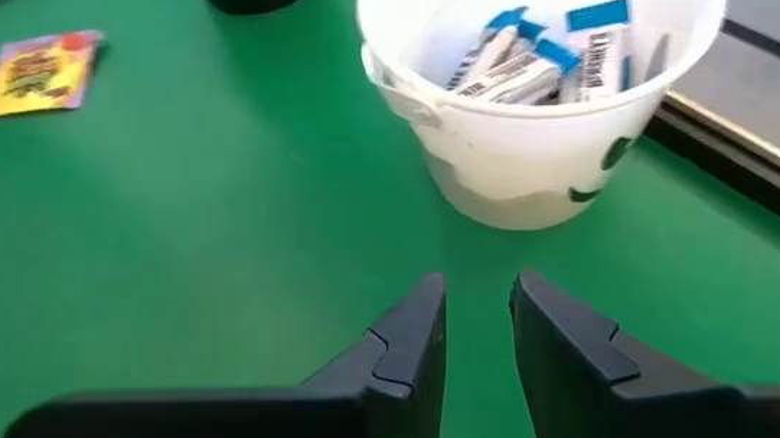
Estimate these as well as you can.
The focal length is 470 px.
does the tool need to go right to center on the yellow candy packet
no
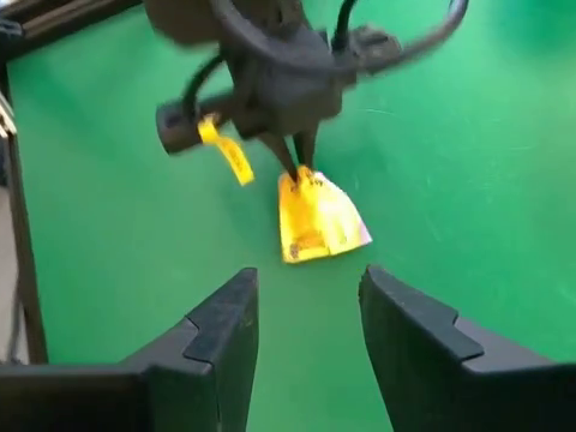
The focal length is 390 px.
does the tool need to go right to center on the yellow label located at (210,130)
no
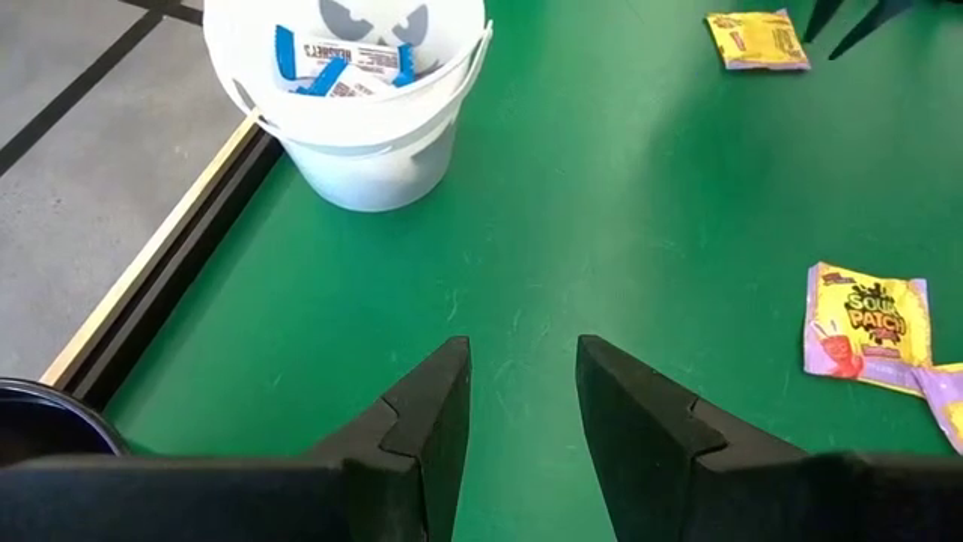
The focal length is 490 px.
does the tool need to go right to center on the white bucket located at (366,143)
no
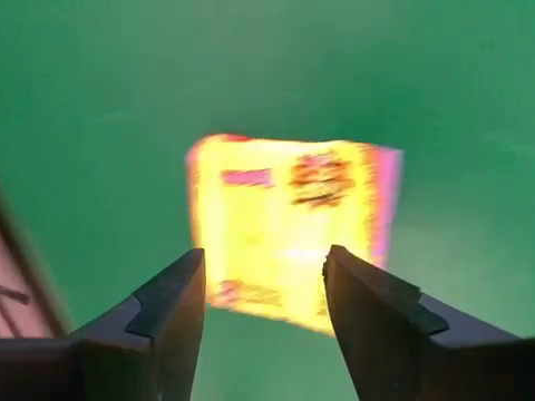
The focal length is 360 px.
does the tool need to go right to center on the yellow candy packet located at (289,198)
yes
